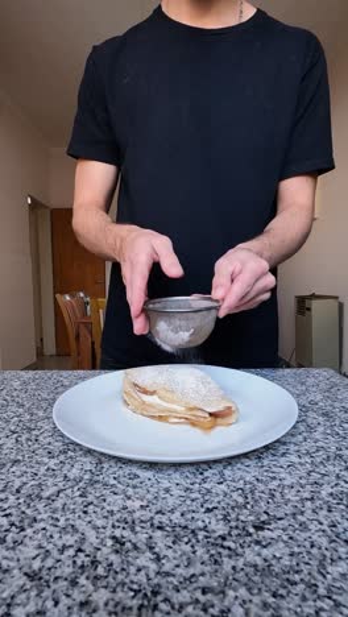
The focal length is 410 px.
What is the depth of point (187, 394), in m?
0.49
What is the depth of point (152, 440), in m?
0.45
